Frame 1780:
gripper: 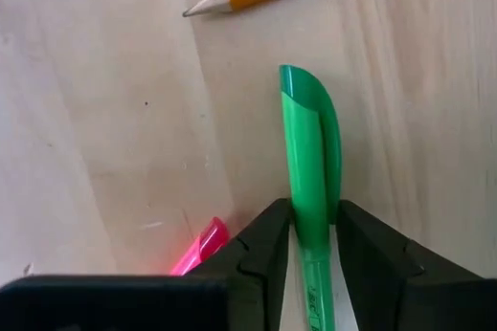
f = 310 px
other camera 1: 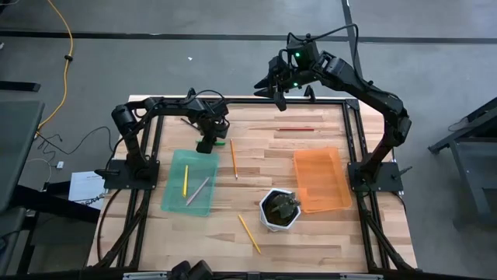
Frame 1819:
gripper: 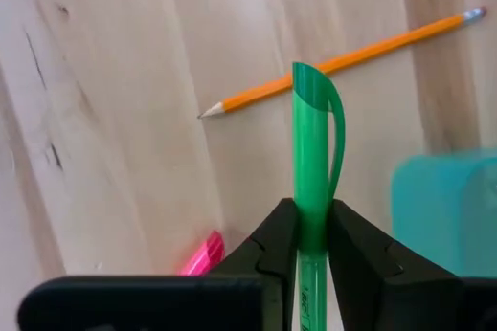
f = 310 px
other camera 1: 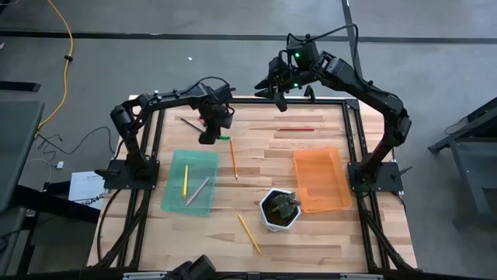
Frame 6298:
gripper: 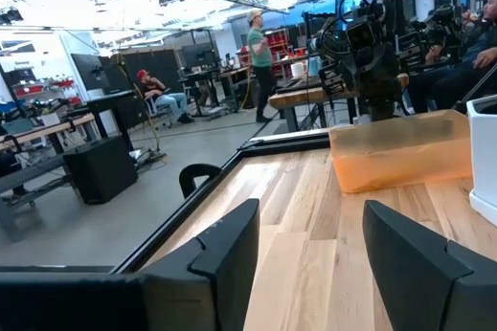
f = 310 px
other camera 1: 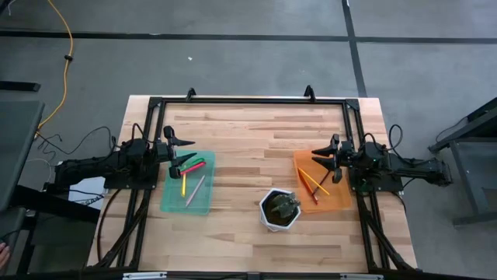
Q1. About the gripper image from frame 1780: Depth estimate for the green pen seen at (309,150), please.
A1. 3.6 in

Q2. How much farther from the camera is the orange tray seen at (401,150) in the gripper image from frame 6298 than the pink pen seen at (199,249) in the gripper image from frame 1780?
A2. 15.2 in

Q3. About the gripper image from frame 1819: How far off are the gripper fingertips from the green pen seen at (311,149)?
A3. 1.1 in

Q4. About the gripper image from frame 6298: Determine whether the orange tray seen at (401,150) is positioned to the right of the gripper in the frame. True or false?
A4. true

